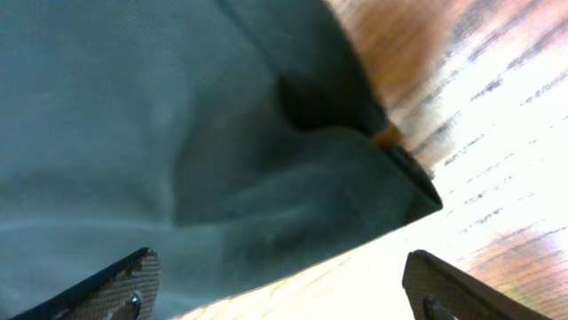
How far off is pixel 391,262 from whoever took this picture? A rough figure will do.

13 centimetres.

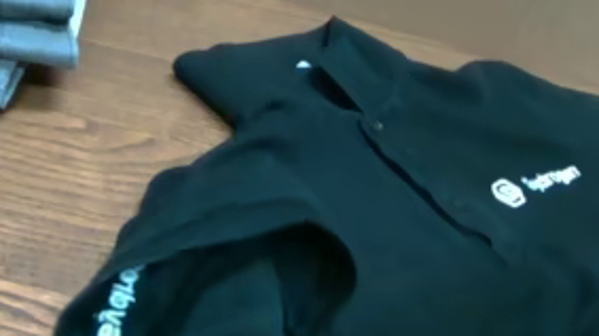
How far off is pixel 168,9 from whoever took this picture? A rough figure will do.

52 centimetres.

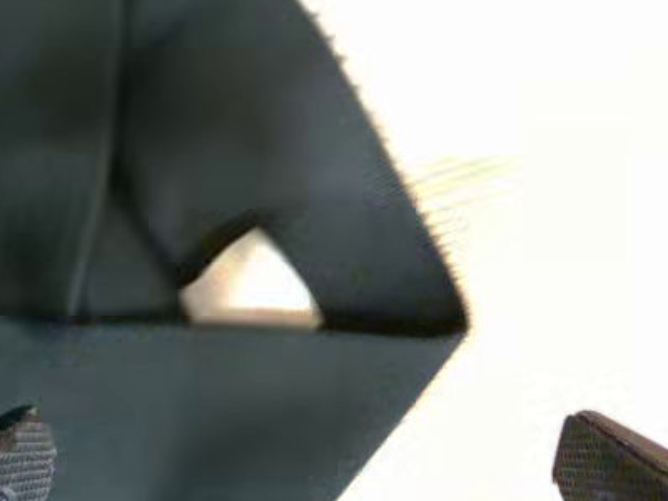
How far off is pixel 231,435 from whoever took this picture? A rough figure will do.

19 centimetres.

